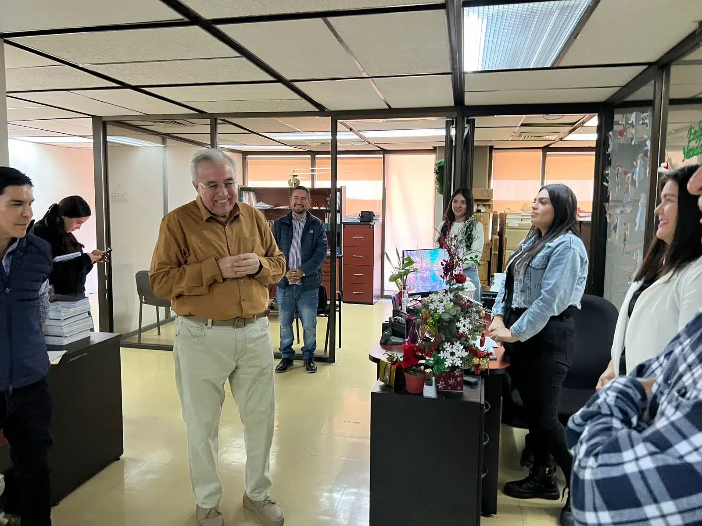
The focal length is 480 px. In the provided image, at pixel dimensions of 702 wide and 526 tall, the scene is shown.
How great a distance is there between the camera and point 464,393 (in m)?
2.03

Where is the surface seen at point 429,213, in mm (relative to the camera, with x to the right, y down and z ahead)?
(1322, -833, 8062)

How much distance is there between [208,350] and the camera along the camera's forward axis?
2.14 m

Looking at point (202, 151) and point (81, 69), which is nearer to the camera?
point (202, 151)

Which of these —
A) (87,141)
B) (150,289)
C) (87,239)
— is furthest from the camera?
(87,239)

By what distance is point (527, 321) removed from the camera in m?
2.24

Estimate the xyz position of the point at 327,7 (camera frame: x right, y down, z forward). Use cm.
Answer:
(-10, -114, 213)

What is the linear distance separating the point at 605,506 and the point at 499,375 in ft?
5.63

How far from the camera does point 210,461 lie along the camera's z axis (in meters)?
2.22

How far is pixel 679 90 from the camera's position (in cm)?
270

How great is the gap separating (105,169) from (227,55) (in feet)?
9.46

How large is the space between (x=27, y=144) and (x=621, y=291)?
26.6ft

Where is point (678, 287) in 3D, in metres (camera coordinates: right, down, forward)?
(0.89, 0.07, 1.30)

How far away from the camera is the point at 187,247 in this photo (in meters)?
2.18

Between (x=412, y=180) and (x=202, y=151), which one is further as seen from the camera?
(x=412, y=180)

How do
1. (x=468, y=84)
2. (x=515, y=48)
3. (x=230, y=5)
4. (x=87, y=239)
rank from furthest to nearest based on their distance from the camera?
(x=87, y=239) → (x=468, y=84) → (x=515, y=48) → (x=230, y=5)

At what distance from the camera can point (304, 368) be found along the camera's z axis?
4.67m

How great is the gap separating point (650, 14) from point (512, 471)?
2.51 meters

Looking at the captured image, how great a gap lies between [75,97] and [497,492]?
4309mm

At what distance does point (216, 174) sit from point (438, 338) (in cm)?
120

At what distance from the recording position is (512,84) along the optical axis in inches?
138

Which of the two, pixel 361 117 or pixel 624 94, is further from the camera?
pixel 361 117

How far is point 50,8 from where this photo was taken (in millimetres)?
2178
